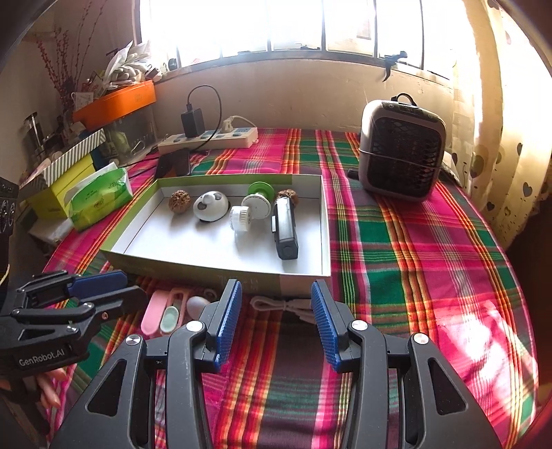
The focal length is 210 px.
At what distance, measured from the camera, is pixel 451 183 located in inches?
12.12

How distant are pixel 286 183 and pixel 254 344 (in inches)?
7.49

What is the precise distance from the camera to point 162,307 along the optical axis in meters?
0.149

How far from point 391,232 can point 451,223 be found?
119mm

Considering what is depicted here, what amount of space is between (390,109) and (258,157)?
0.832ft

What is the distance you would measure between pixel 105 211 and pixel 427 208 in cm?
51.6

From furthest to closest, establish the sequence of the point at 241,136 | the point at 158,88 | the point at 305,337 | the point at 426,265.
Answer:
the point at 158,88 → the point at 241,136 → the point at 426,265 → the point at 305,337

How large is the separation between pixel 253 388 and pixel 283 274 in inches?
3.49

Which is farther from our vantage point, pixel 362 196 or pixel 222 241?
pixel 362 196

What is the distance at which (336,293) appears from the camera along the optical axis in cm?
17.5

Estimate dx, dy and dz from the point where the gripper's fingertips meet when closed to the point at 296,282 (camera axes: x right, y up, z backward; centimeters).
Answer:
(1.5, -0.1, -2.7)

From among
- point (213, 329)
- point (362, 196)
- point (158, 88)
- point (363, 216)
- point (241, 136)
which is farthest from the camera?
point (158, 88)

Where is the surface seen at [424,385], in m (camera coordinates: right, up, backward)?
(0.046, -0.047, -0.040)

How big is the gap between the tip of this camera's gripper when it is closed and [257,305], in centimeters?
4.6

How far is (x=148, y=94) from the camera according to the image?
1.436 feet

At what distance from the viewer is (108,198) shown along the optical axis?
273 millimetres

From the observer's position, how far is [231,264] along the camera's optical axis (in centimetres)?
20.5

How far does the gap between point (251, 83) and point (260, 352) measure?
591 mm

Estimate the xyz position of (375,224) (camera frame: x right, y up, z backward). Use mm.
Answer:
(122, 9, -236)

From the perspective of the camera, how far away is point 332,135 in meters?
0.466

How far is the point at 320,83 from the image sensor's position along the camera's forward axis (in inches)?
17.36

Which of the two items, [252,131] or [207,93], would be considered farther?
[207,93]

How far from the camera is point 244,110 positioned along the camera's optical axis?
1.717 feet

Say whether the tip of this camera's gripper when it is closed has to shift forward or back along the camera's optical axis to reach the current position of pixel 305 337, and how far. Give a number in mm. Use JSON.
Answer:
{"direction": "forward", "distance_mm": 20}

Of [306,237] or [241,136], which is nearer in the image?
[306,237]

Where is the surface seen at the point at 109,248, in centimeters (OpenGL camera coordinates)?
(-19.2, -1.9, -19.2)

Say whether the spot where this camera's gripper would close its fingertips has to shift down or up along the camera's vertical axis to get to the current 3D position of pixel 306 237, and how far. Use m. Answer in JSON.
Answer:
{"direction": "up", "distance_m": 0.031}
